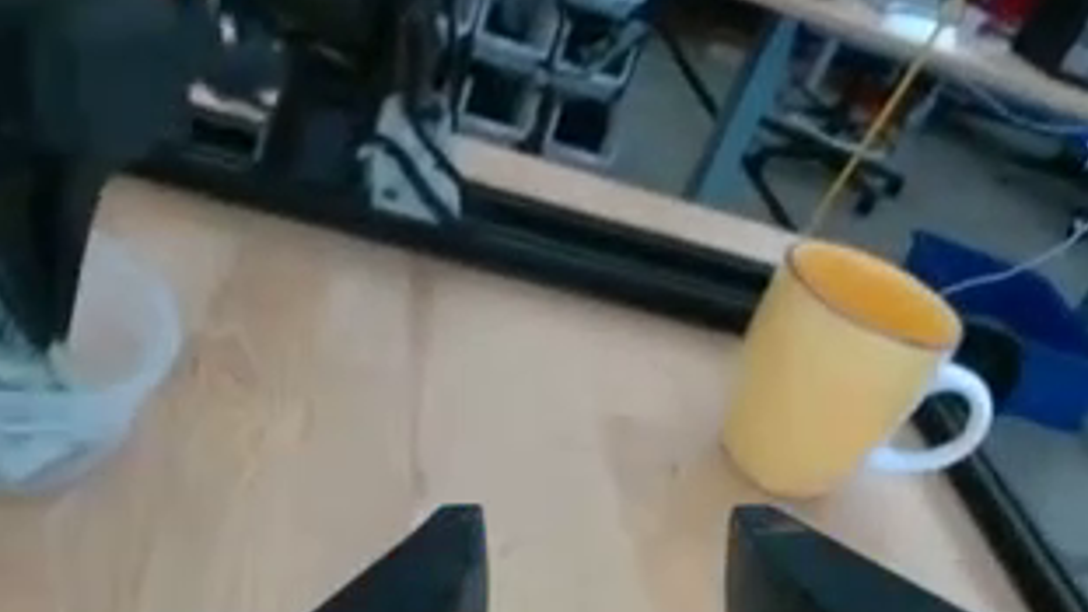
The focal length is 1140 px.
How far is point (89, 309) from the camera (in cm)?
42.7
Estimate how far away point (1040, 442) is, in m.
2.664
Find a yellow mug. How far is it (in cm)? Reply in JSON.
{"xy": [855, 333], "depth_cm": 47.5}
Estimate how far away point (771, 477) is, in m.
0.527
